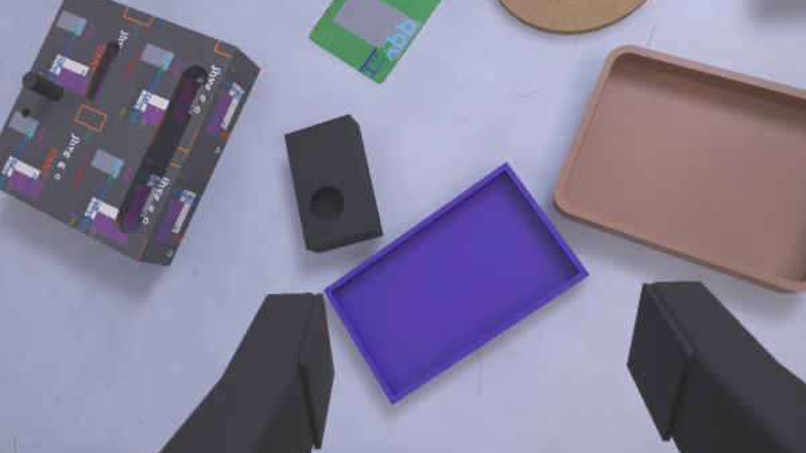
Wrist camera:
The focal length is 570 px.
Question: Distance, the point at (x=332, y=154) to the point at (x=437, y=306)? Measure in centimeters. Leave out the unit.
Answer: 9.4

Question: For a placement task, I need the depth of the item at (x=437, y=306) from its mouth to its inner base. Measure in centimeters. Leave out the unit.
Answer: 0.8

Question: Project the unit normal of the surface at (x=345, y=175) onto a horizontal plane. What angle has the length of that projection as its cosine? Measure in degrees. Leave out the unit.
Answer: 90

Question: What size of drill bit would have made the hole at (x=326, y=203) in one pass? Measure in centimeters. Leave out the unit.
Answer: 1.8

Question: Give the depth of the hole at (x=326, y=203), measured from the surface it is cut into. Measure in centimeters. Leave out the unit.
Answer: 0.9

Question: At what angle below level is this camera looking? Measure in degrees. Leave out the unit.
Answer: 73

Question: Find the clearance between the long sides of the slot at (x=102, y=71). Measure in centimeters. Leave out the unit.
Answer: 0.9

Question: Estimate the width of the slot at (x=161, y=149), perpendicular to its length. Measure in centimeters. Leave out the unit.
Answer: 1.7

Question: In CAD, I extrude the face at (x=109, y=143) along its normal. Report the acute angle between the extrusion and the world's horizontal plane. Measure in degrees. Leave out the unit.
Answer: 90

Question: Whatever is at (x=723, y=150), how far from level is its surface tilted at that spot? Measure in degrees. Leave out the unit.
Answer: 0

